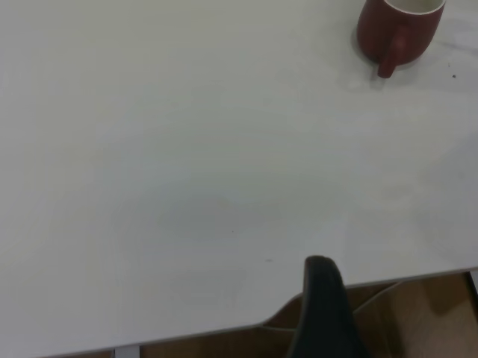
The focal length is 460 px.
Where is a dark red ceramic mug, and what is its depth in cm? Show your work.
Pixel: (396, 29)
Endpoints: (358, 39), (432, 39)
Span in the image = 432 − 358 = 74 px
True span ≈ 8.6 cm
Distance = focal length × true span / span in the image = 460 × 8.6 / 74 = 53.5 cm
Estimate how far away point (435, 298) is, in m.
1.330
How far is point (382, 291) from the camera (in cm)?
133.0
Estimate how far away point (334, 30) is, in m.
0.601
